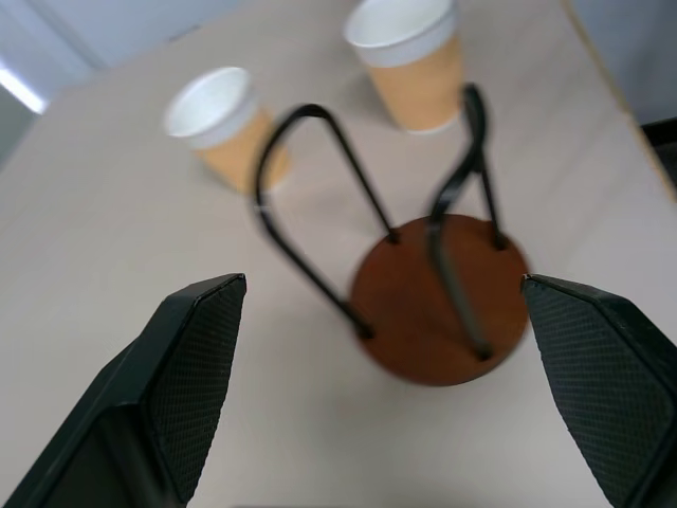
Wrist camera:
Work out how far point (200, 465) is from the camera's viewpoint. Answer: 7.5 cm
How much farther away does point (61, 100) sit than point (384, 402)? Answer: 52.2 cm
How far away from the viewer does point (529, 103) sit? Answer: 29.3 cm
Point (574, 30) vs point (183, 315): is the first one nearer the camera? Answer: no
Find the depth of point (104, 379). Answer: 6.3 cm
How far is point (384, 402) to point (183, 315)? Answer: 17.7 cm
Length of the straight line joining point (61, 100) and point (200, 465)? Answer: 88.8 cm
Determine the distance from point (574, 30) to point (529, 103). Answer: 8.2 cm
